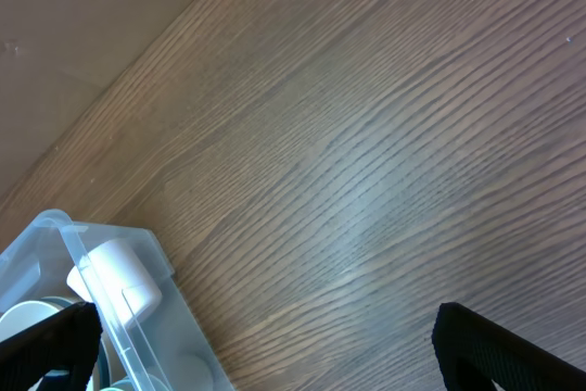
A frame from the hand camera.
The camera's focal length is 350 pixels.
Is the container seen at (24, 276) within a radius of 20 centimeters around the gripper fingertips? True or false? False.
